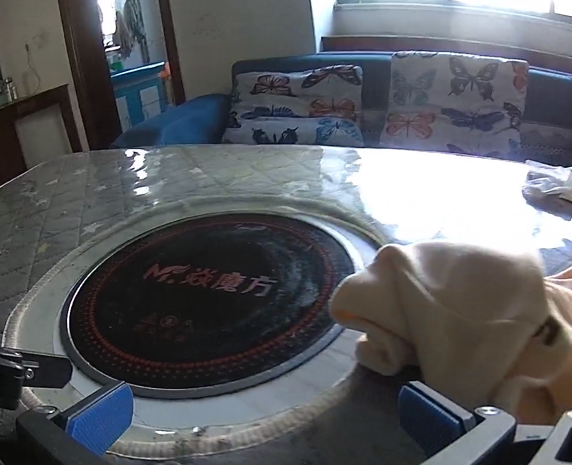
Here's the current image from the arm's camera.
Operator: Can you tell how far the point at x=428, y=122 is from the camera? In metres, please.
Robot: 1.64
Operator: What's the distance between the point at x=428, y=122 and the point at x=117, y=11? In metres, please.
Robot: 3.57
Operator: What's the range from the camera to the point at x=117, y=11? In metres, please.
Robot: 3.62
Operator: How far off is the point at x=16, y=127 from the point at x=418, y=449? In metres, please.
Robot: 3.24
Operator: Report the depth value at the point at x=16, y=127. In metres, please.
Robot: 2.51
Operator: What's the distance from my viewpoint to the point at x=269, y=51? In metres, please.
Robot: 2.00
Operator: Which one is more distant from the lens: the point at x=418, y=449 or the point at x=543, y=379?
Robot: point at x=418, y=449
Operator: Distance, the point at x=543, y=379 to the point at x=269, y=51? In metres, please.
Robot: 2.13
